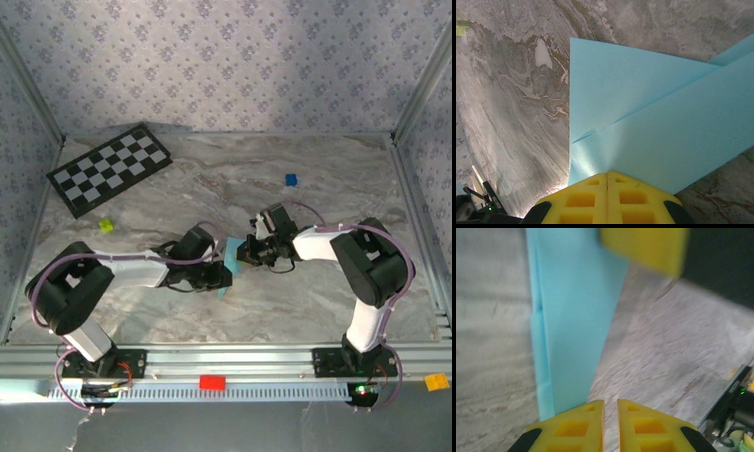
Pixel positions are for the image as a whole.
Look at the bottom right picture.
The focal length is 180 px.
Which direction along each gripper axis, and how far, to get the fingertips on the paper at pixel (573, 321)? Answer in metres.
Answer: I'd say 0.017 m to the left, 0.044 m up and 0.009 m forward.
